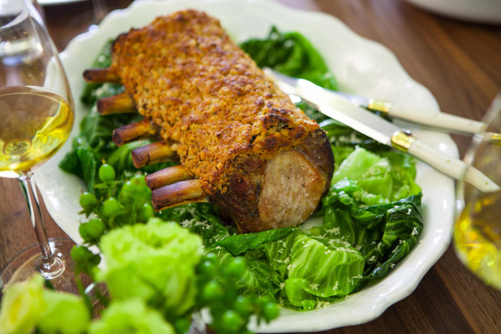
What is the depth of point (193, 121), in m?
0.740
